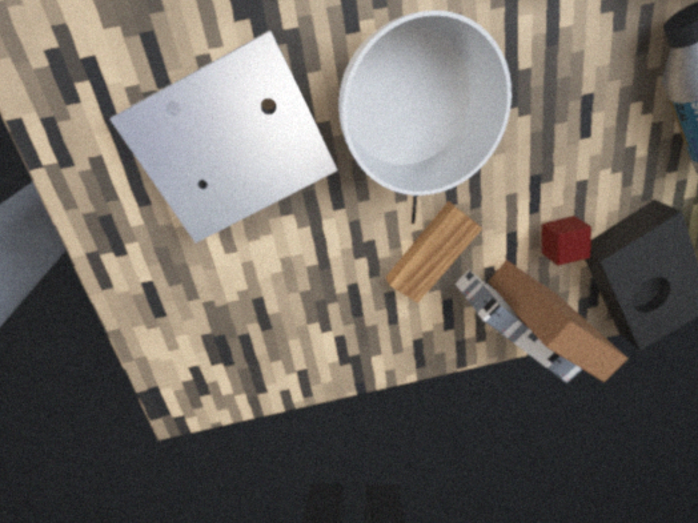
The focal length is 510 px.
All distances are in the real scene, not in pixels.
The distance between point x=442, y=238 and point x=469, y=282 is 47 mm.
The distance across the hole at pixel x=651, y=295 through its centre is 33 mm.
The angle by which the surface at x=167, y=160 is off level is 0°.
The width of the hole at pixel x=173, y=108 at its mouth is 8 mm.
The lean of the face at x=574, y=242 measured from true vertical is 90°.
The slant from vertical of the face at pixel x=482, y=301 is 0°.
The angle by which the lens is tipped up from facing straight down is 26°.
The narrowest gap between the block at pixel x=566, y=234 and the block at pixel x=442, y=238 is 56 mm.
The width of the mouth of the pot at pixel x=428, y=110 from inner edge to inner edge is 98 mm.
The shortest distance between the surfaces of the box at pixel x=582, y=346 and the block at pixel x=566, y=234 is 20 mm.
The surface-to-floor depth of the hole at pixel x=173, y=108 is 3 mm.
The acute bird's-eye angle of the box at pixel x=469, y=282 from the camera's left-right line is 40°.
